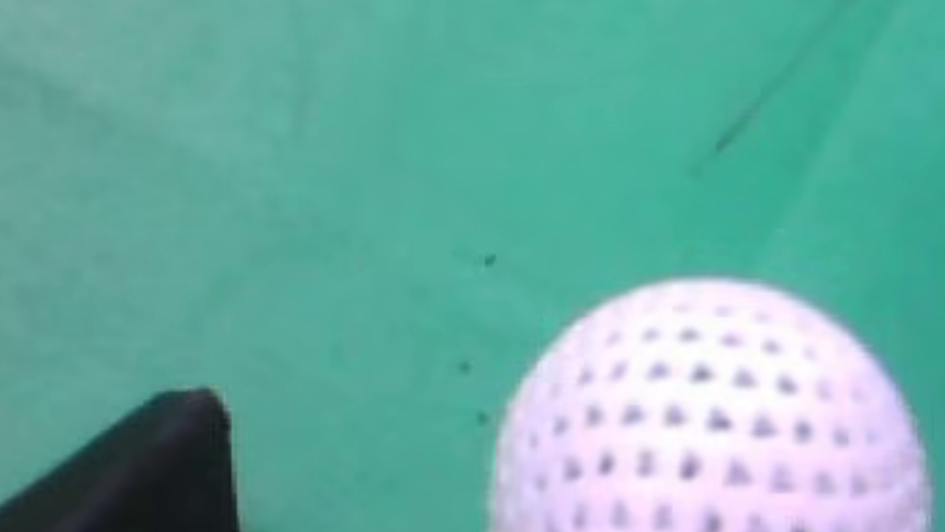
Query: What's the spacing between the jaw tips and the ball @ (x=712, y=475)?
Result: 1.3 centimeters.
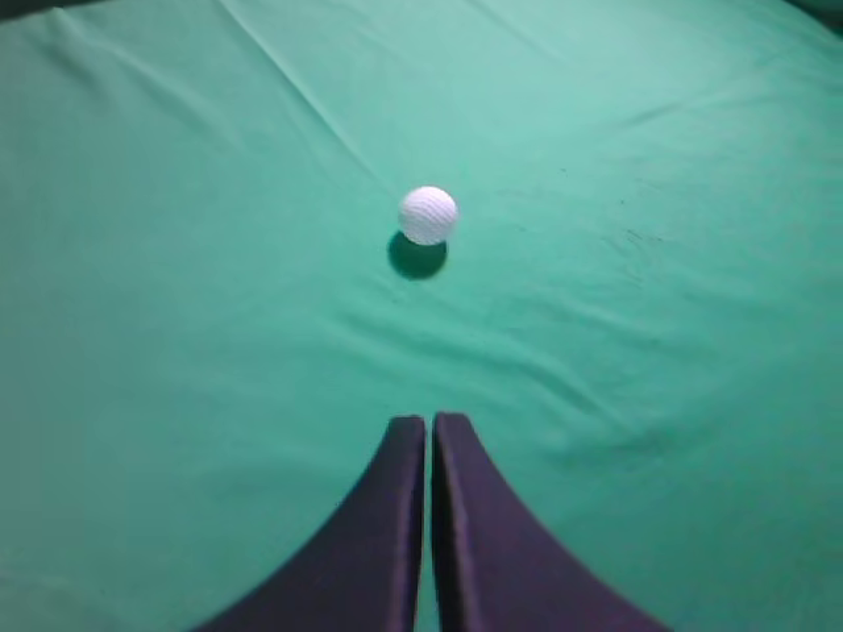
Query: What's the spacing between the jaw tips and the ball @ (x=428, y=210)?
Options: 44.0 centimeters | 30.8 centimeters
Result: 30.8 centimeters
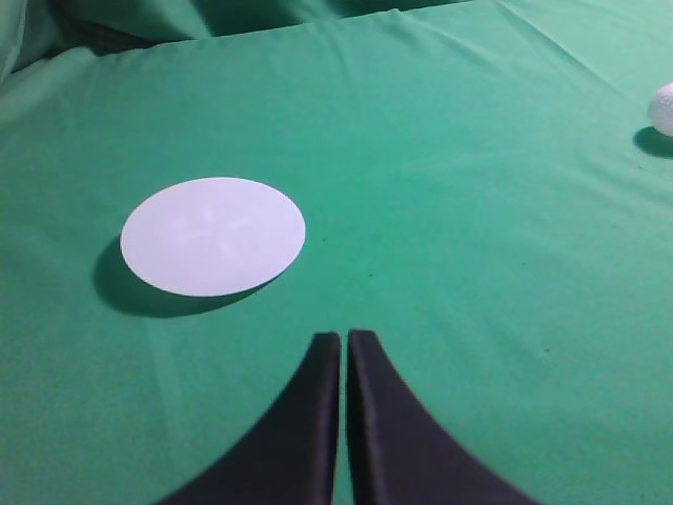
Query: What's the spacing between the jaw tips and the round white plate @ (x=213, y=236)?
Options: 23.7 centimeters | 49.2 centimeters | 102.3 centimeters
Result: 23.7 centimeters
